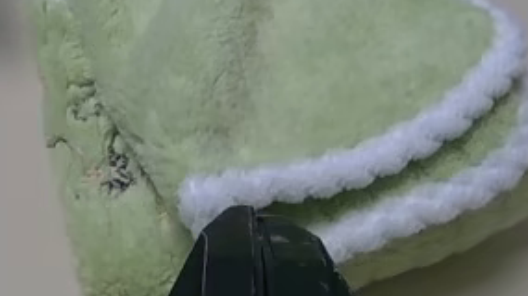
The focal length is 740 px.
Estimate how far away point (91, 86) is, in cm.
21.7
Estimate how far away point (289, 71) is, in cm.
20.0
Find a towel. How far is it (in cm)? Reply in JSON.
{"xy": [262, 49], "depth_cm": 20.5}
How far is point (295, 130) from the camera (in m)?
0.186
